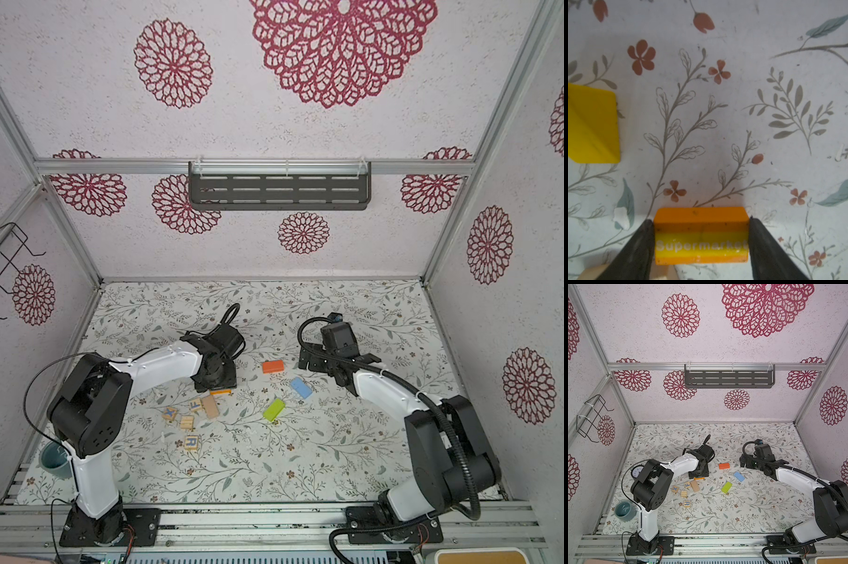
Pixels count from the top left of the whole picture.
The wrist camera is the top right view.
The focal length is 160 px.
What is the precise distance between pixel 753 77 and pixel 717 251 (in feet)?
0.322

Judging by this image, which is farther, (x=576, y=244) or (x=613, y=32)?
(x=576, y=244)

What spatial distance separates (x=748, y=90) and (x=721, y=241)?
8.4 centimetres

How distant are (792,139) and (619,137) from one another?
0.109 metres

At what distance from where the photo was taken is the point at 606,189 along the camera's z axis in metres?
0.102

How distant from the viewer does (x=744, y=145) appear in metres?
0.101

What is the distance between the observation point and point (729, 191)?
0.107m

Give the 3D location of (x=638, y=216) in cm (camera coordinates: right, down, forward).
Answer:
(-4.7, 4.9, 10.7)

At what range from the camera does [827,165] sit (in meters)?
0.106

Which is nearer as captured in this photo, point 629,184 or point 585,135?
point 585,135

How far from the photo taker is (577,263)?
0.365 ft

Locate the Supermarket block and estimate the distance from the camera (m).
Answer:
(700, 239), 0.092 m

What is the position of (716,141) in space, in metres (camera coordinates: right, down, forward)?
(0.005, 0.001, 0.100)

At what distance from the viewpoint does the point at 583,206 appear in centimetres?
10.4

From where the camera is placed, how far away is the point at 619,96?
0.092 m

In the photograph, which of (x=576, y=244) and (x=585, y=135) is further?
(x=576, y=244)

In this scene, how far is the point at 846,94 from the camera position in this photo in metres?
0.099

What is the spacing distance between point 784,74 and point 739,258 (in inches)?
4.15
